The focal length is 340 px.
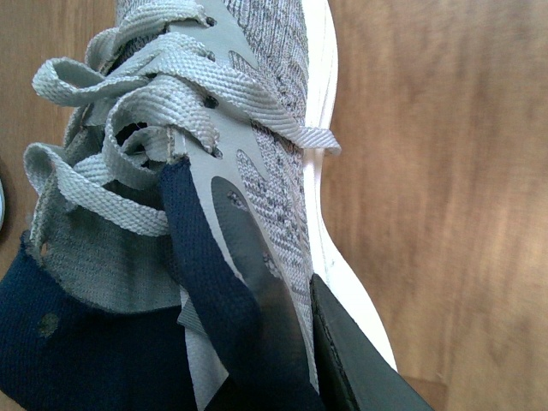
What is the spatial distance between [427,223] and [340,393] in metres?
0.12

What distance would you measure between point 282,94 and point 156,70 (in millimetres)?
44

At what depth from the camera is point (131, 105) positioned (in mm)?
70

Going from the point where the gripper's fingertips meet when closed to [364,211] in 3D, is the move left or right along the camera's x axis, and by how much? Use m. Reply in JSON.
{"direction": "right", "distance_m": 0.037}

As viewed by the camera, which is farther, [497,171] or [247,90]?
[497,171]

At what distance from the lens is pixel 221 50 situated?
0.09 meters

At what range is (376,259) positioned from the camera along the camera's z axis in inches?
6.66

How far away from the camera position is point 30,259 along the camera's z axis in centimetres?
7.4

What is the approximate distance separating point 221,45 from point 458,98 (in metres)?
0.12

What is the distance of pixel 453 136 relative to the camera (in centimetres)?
15.6

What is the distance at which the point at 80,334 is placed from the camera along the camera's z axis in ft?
0.25

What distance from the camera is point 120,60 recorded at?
3.71 inches

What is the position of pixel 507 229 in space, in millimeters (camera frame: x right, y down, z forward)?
(106, 9, 153)

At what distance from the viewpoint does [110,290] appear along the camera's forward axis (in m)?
0.08

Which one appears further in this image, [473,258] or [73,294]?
[473,258]

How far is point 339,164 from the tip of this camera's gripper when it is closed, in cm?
8.7

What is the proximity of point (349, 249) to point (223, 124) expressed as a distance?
0.377 ft

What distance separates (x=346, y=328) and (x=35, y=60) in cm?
25.4

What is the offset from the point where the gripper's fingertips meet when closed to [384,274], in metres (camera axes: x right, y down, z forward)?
(0.047, 0.010, 0.068)

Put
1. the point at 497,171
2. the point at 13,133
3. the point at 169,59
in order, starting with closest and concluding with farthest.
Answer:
the point at 169,59 < the point at 497,171 < the point at 13,133

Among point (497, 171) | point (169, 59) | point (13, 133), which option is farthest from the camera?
point (13, 133)

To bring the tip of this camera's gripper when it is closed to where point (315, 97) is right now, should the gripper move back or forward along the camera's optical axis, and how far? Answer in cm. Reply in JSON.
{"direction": "forward", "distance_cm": 4.6}

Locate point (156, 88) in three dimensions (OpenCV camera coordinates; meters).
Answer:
(-0.024, -0.025, 0.069)

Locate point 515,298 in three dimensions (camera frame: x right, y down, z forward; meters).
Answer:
(0.110, 0.041, 0.154)

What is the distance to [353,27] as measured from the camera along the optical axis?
163 millimetres

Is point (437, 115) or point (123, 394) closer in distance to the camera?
point (123, 394)

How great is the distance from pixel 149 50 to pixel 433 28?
13.4 centimetres
